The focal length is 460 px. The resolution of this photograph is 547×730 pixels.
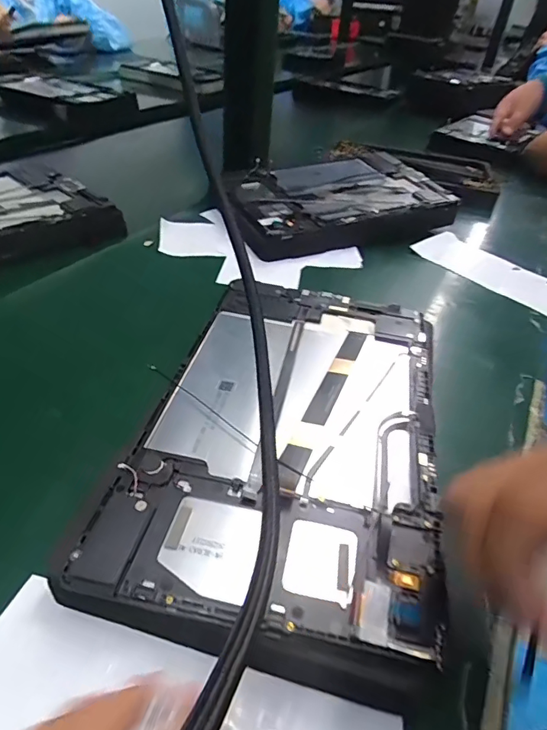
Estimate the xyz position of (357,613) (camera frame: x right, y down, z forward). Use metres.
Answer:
(0.032, 0.095, 0.174)

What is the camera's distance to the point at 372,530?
7.90 inches

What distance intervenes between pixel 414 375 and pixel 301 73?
1639 millimetres

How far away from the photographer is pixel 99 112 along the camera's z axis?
2.543 ft

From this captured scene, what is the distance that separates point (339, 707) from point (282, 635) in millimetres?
36

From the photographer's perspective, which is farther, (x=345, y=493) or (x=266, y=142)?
(x=266, y=142)

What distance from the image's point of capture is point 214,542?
0.194 metres

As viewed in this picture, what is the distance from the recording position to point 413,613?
170 mm

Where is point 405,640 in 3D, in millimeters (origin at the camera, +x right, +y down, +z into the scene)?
(49, 102, 168)

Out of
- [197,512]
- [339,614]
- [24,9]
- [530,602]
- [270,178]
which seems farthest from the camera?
[24,9]

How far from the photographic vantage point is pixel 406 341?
1.020 feet

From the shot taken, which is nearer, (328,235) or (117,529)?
(117,529)

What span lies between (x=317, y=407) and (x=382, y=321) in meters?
0.104

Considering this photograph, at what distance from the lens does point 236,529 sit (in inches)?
7.82

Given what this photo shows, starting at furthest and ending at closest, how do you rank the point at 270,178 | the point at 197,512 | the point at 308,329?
the point at 270,178, the point at 308,329, the point at 197,512

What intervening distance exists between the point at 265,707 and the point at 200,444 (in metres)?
0.113

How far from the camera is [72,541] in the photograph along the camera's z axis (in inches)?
7.45

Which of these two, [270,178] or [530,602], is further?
[270,178]

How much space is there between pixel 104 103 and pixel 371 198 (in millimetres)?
546

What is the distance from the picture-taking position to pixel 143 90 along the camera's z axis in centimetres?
106.8

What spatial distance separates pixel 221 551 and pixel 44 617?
0.249ft

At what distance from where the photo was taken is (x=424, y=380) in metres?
0.282

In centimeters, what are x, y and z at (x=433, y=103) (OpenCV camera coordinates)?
(37.2, -60.9, 105.3)
